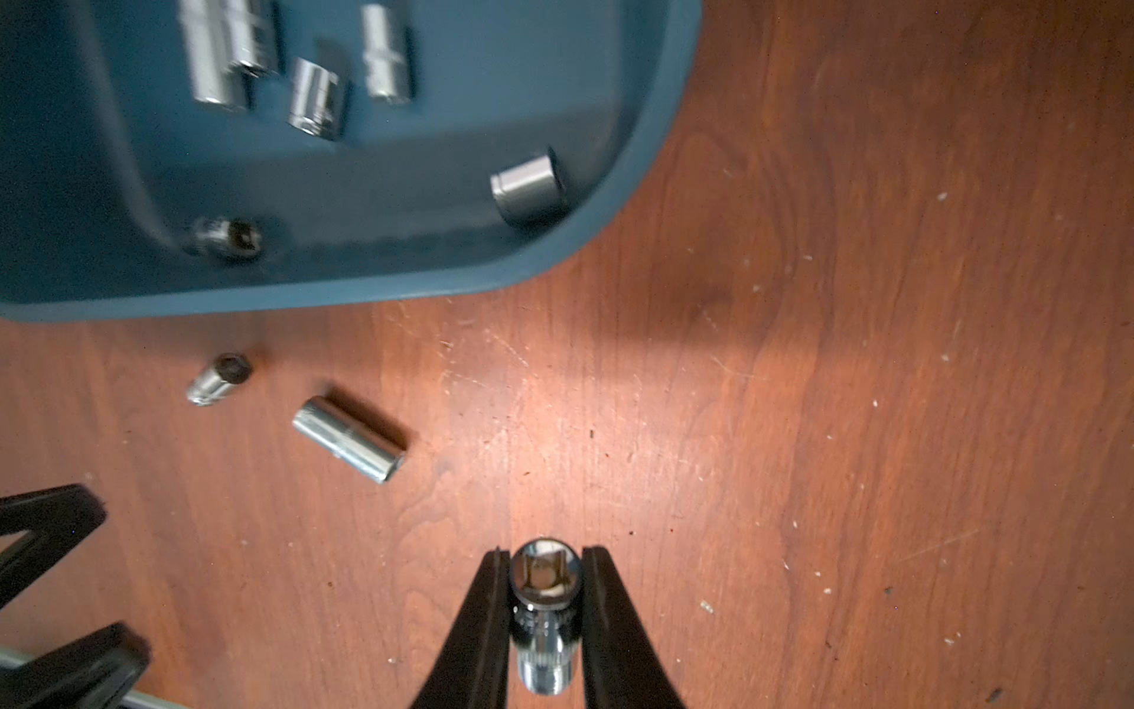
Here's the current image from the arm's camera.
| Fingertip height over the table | 2.8 inches |
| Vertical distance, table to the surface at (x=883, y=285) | 0.0 inches |
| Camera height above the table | 5.9 inches |
